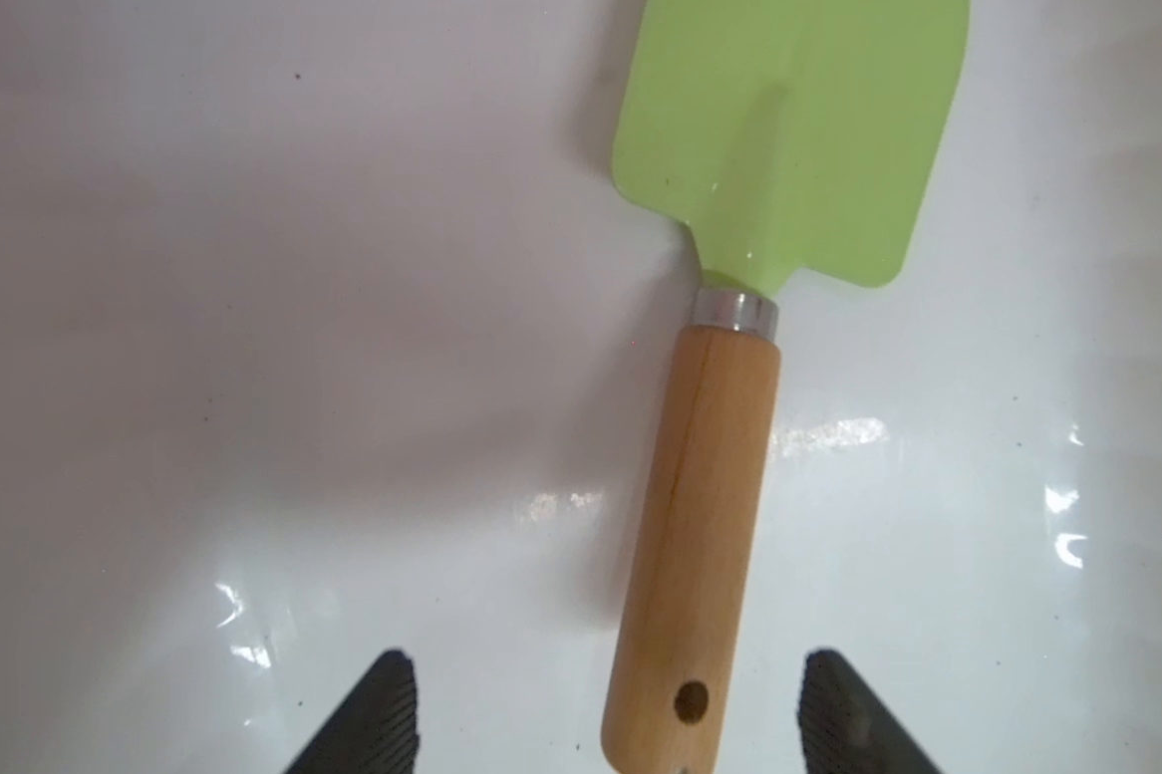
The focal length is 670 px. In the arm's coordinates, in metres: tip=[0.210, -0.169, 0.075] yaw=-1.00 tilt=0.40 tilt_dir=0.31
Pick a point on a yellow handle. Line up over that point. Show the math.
Yellow handle: pixel (666, 701)
Spot straight below the gripper: (578, 530)
Error right in the image: about 0.014 m
Error up in the image: about -0.020 m
Image right, in the arm's axes = (cos(yaw), sin(yaw)) = (cos(-1.00), sin(-1.00)) = (0.540, -0.841)
Image up, in the arm's axes = (-sin(yaw), cos(yaw)) = (0.841, 0.540)
Move = error right * image right + error up * image up = 0.014 * (0.540, -0.841) + (-0.020) * (0.841, 0.540) = (-0.009, -0.023) m
Goal = tip + move = (0.210, -0.169) + (-0.009, -0.023) = (0.201, -0.192) m
Length of the move = sqrt((-0.009)^2 + (-0.023)^2) = 0.025 m
Lined up before the move (within 0.02 m)? 0.025 >= 0.02, so no
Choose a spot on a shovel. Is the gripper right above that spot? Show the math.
Shovel: pixel (805, 16)
Spot straight below the gripper: (578, 530)
Error right in the image: about 0.046 m
Error up in the image: about 0.103 m
Image right, in the arm's axes = (cos(yaw), sin(yaw)) = (cos(-1.00), sin(-1.00)) = (0.540, -0.841)
Image up, in the arm's axes = (-sin(yaw), cos(yaw)) = (0.841, 0.540)
Move = error right * image right + error up * image up = 0.046 * (0.540, -0.841) + 0.103 * (0.841, 0.540) = (0.111, 0.017) m
Goal = tip + move = (0.210, -0.169) + (0.111, 0.017) = (0.321, -0.152) m
Length of the move = sqrt(0.111^2 + 0.017^2) = 0.112 m
Lined up (within 0.02 m)? 0.112 >= 0.02, so no
